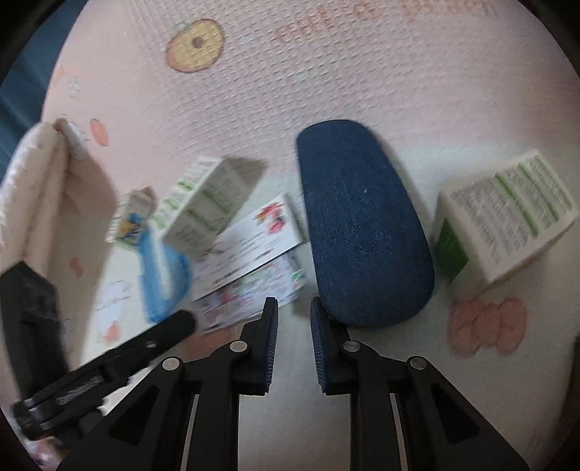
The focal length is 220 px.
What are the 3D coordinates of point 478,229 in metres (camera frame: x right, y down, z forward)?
(0.077, -0.006, 0.065)

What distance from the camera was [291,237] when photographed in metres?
0.16

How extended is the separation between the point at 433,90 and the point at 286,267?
0.597 feet

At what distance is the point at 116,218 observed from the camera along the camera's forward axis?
0.26m

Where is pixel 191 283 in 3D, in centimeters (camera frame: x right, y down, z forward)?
(-8.8, 3.6, 19.2)

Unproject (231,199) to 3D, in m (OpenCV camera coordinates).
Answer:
(-0.050, -0.040, 0.196)

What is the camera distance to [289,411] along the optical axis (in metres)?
0.11

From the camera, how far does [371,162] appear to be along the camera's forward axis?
0.443 feet

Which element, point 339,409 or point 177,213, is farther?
point 177,213

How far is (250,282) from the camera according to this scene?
6.40 inches

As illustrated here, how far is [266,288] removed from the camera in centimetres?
15.3

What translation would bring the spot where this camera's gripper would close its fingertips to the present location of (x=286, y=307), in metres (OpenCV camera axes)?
(-0.002, 0.004, 0.010)

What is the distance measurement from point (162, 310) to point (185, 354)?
0.06 metres

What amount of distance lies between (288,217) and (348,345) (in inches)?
4.54

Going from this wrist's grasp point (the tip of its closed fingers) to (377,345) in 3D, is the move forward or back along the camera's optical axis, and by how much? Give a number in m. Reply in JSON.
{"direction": "back", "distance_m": 0.025}

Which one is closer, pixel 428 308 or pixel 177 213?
pixel 428 308

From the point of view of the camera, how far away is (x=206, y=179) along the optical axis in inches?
6.92

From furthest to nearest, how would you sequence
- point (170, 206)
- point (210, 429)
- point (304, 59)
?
point (170, 206), point (304, 59), point (210, 429)

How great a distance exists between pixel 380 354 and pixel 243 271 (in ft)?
0.38

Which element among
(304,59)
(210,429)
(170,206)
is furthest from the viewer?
(170,206)

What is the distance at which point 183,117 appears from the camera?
0.18 meters

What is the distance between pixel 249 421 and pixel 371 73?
26.1cm

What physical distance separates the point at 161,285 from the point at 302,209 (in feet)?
0.57

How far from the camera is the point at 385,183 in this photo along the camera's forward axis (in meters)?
0.12

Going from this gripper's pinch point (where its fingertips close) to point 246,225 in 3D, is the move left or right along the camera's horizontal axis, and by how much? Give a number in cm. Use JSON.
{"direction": "left", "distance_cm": 3.6}

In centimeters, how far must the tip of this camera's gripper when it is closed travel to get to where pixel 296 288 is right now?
1.6

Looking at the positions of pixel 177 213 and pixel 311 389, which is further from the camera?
pixel 177 213
